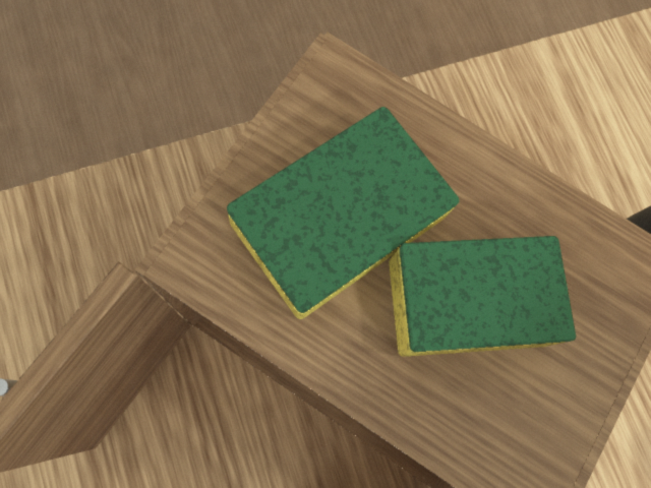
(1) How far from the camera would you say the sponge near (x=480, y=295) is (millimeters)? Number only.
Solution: 317
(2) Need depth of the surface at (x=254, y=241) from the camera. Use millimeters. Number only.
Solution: 322
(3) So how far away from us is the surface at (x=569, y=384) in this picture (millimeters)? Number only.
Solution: 346
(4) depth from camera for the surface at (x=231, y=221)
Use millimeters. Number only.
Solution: 337
